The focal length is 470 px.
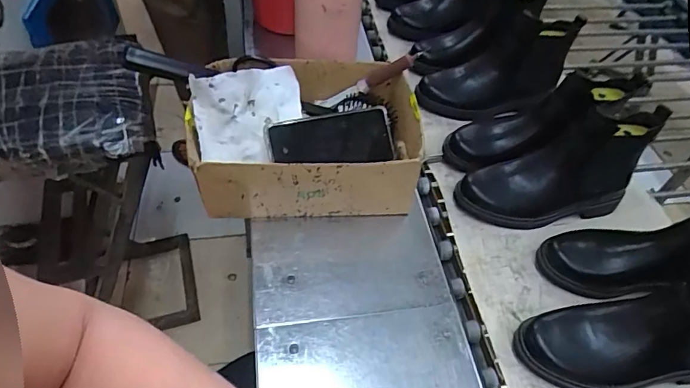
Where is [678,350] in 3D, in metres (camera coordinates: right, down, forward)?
(0.343, 0.161, 0.474)

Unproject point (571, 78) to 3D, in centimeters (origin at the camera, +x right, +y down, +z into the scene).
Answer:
(32.2, -16.5, 65.5)

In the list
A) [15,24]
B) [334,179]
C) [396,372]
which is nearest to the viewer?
[396,372]

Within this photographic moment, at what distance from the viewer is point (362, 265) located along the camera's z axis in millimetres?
570

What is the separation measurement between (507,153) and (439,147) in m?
0.111

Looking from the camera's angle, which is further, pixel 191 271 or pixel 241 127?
pixel 191 271

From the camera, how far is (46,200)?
1.104m

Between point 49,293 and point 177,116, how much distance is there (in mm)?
1544

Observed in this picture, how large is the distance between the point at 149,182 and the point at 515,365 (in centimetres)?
127.6

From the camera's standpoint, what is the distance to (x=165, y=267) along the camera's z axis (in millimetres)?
1348

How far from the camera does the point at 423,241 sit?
597mm

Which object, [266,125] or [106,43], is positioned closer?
[266,125]

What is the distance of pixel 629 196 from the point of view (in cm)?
70.6

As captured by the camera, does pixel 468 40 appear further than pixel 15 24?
No

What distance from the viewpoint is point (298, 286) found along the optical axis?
21.44 inches

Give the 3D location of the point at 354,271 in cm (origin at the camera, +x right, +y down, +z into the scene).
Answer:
(1.1, 9.3, 56.4)

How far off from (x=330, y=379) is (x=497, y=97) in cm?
54.1

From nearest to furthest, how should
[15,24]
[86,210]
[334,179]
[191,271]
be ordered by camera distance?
[334,179] < [15,24] < [86,210] < [191,271]

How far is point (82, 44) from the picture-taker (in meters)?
0.850

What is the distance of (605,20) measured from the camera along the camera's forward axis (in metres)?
1.033

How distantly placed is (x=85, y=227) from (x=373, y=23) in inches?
36.20

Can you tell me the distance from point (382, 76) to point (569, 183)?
0.295 meters

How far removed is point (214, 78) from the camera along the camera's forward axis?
0.561 meters
